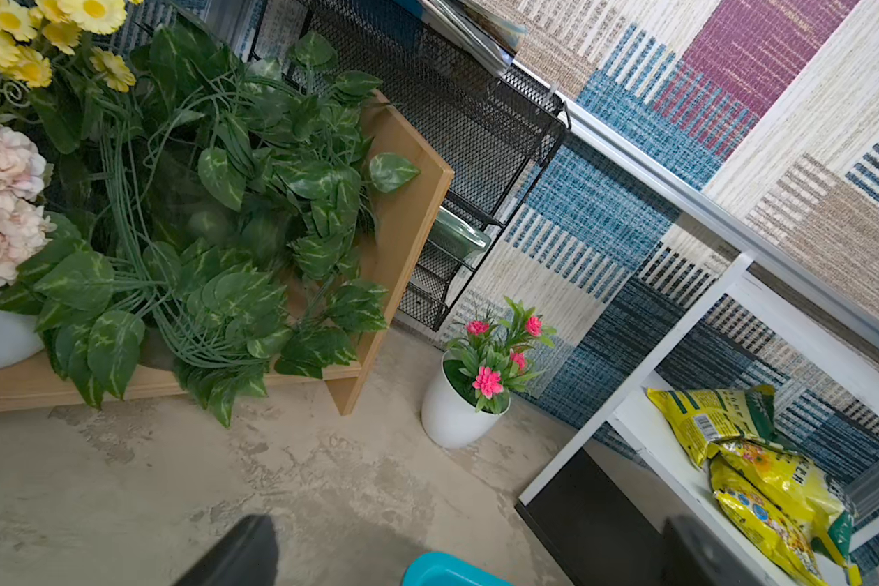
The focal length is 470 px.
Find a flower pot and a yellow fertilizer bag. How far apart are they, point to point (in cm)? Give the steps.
Flower pot: at (455, 425), depth ≈ 55.8 cm
Yellow fertilizer bag: at (711, 416), depth ≈ 51.6 cm
Difference across the image ≈ 28.5 cm
Depth difference = 55.8 - 51.6 = 4.2 cm
Total distance = sqrt(difference across the image^2 + depth difference^2) = sqrt(28.5^2 + 4.2^2) = 28.8 cm
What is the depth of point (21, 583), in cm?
29.4
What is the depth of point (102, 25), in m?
0.218
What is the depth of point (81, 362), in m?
0.270
